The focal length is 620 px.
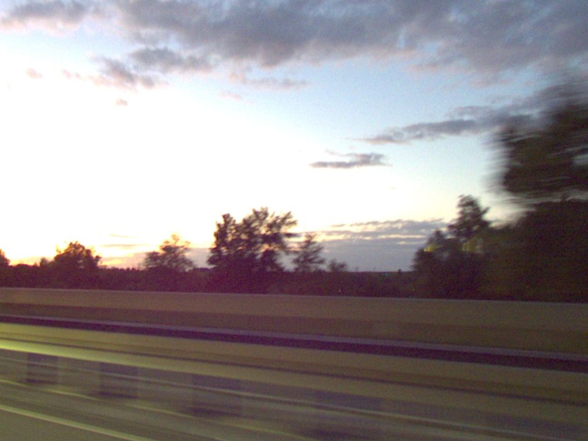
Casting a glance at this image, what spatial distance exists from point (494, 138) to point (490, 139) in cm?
15

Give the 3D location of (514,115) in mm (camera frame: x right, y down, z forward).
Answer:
(6157, -2902, 19686)

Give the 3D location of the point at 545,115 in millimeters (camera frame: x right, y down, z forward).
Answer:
(6418, -2654, 18198)

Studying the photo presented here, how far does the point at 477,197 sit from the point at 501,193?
2659 inches

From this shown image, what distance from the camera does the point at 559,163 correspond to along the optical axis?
17529mm

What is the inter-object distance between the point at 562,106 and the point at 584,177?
1.94m

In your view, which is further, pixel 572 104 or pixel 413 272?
pixel 413 272

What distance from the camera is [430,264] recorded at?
79693 millimetres

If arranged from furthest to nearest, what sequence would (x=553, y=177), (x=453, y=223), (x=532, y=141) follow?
1. (x=453, y=223)
2. (x=532, y=141)
3. (x=553, y=177)

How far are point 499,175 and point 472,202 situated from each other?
65.5 meters

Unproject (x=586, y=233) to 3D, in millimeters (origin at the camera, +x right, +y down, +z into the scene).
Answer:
(7443, 402, 18081)

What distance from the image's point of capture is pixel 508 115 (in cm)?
1934

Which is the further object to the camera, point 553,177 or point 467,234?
point 467,234

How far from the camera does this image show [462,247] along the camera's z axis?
259 ft

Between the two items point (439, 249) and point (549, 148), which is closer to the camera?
point (549, 148)

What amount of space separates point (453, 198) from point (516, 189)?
66876mm

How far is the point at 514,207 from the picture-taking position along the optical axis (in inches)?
768

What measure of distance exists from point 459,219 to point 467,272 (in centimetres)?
944

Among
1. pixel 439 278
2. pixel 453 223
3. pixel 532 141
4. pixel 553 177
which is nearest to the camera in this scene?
pixel 553 177

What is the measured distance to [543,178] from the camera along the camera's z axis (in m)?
17.7

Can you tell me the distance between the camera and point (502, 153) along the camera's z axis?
20242mm

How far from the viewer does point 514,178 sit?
63.2 feet

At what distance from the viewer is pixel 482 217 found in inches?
3343
